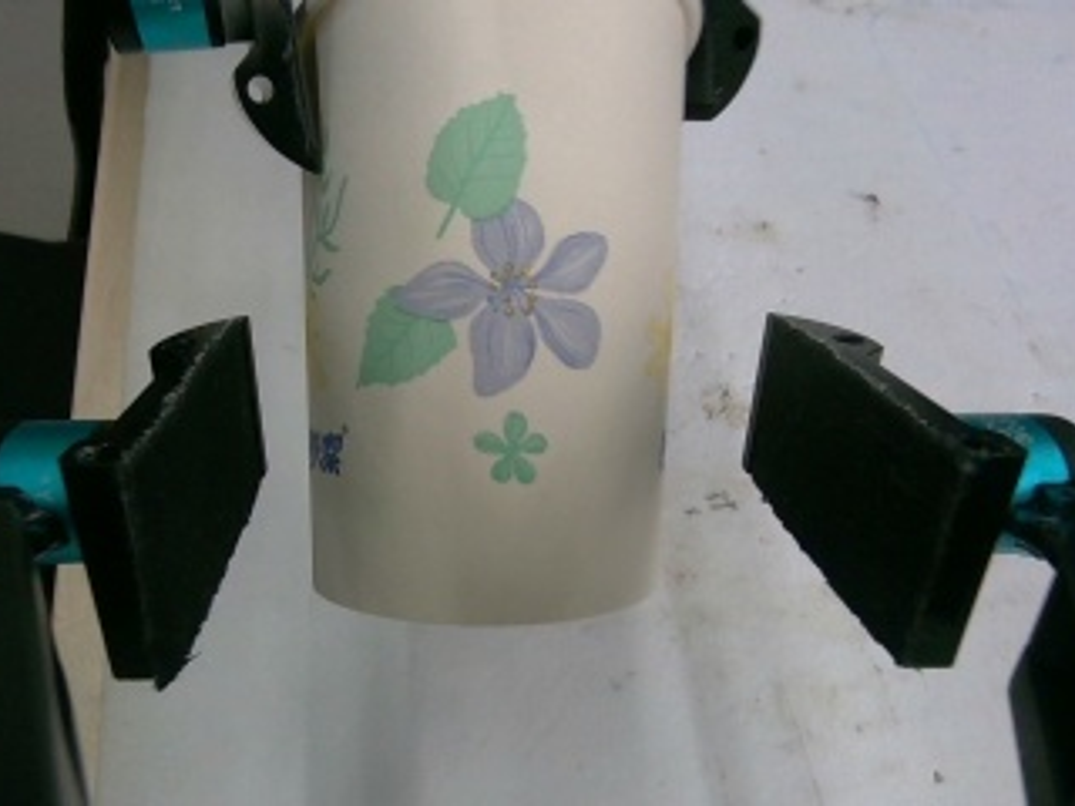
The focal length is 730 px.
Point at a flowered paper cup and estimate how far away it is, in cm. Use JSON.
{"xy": [492, 193], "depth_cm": 8.1}
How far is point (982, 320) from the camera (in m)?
0.25
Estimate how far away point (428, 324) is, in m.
0.08
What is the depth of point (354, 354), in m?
0.09
